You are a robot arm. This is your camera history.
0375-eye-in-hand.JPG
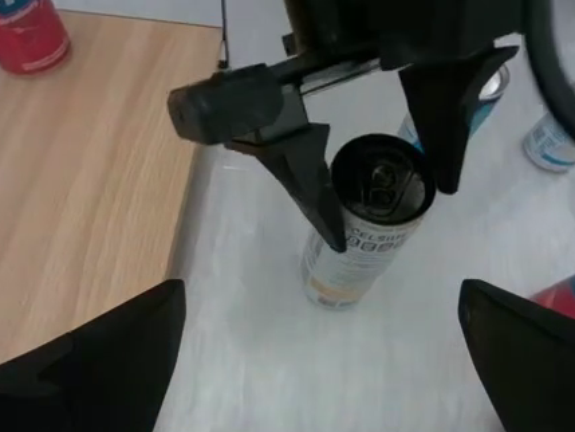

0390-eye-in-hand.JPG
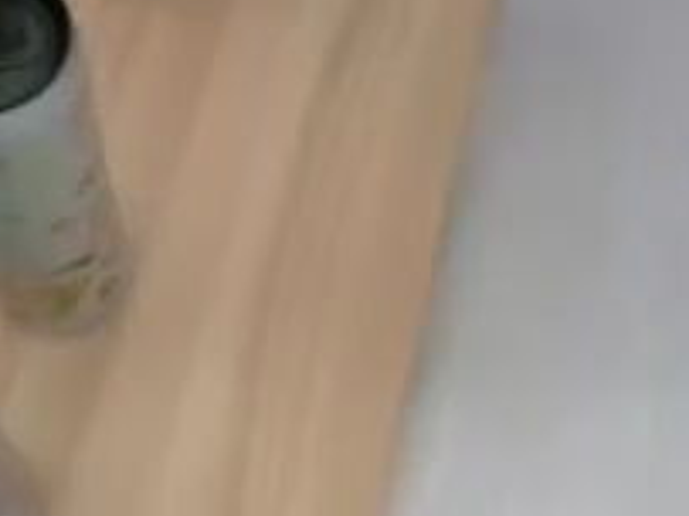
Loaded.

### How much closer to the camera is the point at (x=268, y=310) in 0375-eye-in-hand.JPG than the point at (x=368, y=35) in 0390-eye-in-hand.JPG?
17.1 centimeters

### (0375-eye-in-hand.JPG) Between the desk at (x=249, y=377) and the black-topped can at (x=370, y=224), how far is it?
~17.5 centimeters

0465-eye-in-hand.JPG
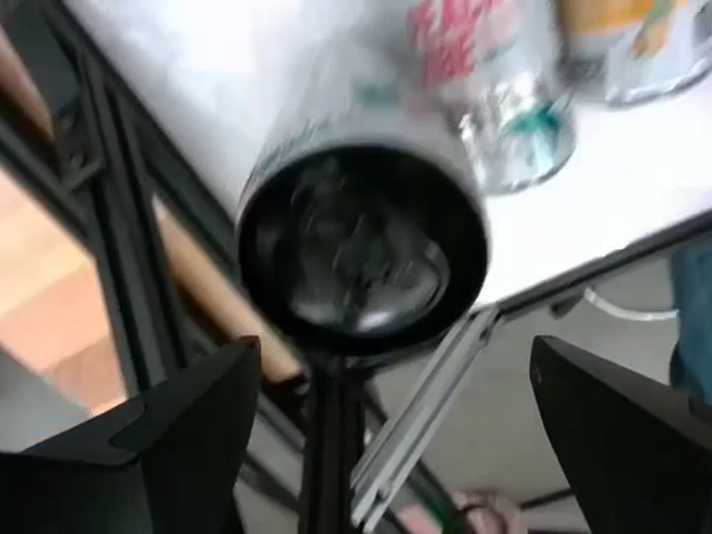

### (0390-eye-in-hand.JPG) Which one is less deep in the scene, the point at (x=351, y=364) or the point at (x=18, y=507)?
the point at (x=18, y=507)

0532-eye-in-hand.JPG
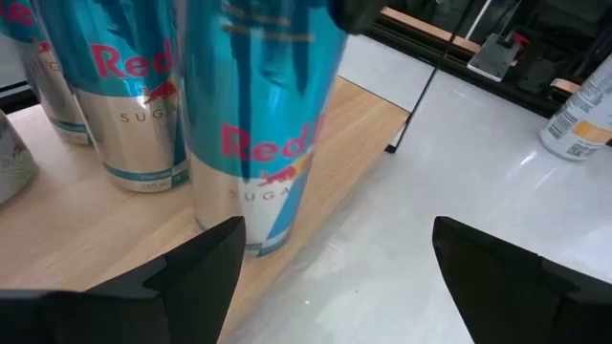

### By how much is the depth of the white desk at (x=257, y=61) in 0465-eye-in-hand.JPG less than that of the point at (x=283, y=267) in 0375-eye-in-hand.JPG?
13.0 centimeters

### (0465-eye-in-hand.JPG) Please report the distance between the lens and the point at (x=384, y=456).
~30.6 centimeters

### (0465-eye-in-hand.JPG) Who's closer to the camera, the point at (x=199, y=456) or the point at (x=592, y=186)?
the point at (x=199, y=456)

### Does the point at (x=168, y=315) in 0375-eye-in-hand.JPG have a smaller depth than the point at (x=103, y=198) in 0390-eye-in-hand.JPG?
yep

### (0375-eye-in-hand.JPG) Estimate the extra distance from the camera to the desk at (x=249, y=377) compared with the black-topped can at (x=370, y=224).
~11.2 centimeters

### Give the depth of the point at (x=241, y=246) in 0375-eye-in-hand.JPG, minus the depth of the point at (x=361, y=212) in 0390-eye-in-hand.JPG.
-10.7 centimeters

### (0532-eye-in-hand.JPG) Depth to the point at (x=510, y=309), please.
~7.1 centimeters

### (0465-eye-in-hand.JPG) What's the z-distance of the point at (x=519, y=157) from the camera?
~20.2 centimeters

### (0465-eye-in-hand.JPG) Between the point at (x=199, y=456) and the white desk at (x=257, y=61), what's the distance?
~20.4 centimeters

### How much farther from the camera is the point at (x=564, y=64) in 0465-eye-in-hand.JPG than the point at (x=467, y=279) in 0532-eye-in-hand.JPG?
10.4 centimeters

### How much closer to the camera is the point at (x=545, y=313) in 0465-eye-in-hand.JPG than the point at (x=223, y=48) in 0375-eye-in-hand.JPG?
13.1 centimeters

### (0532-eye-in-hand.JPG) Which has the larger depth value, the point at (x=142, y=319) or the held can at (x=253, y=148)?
the held can at (x=253, y=148)

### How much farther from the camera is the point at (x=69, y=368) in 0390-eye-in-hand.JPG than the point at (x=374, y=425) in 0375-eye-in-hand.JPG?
11.8 centimeters

